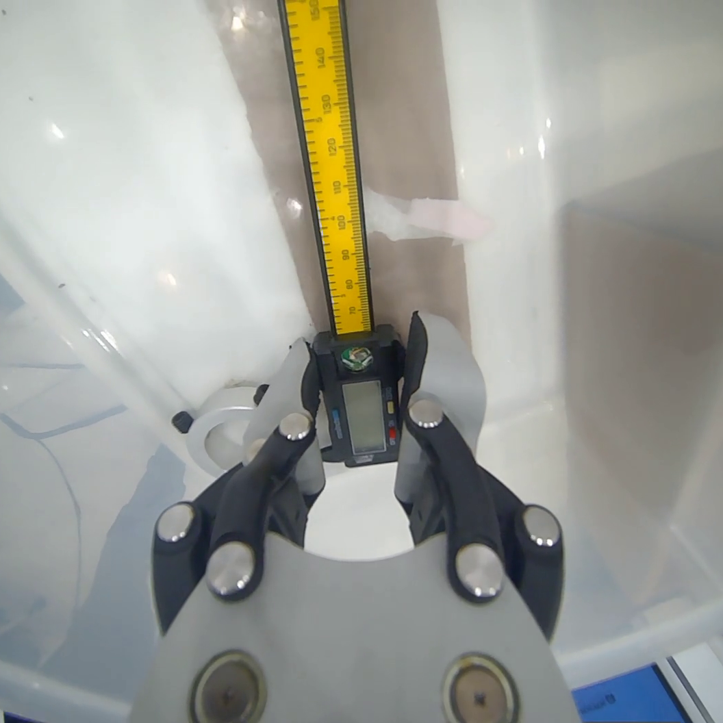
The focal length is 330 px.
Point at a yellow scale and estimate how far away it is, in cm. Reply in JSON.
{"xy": [315, 36], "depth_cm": 7.2}
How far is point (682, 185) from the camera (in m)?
0.111
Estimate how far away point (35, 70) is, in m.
0.077
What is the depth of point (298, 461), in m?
0.083
